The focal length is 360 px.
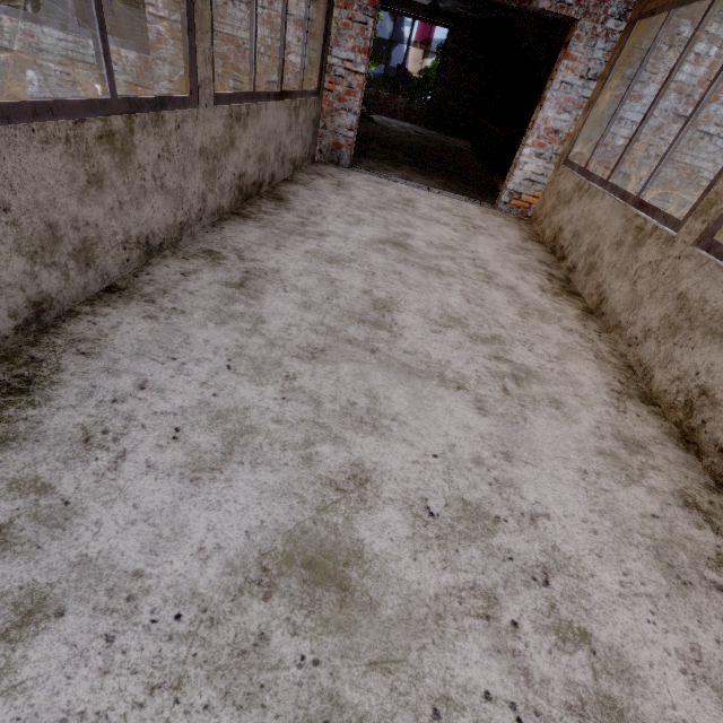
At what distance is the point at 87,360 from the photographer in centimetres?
160

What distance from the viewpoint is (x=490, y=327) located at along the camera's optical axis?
2.65m

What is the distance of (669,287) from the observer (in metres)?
2.52

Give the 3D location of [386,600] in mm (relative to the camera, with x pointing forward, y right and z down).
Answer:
(1129, 79, 746)

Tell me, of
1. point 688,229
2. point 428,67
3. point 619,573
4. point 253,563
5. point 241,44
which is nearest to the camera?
point 253,563

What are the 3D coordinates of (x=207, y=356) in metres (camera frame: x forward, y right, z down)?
(1.78, -0.76, -0.03)

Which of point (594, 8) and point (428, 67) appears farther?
point (428, 67)

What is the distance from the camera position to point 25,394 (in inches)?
55.3

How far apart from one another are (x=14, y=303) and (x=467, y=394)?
2.16 metres

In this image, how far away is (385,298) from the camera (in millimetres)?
2639

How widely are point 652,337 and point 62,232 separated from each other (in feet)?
11.7

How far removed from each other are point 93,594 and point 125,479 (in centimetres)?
35

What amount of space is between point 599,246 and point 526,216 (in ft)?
7.83

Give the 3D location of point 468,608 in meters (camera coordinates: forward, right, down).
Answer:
(1.16, 0.34, 0.79)

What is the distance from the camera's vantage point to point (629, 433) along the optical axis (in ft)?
6.71

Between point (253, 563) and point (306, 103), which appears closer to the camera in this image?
point (253, 563)

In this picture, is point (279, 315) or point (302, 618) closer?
point (302, 618)

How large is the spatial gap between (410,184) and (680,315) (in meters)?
4.31

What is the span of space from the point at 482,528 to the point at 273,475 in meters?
0.83

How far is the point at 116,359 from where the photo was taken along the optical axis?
5.38 ft

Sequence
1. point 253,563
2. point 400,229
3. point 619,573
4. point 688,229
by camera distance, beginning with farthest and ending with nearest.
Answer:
point 400,229 → point 688,229 → point 619,573 → point 253,563

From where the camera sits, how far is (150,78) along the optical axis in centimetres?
529

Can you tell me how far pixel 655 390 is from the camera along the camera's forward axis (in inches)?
94.4
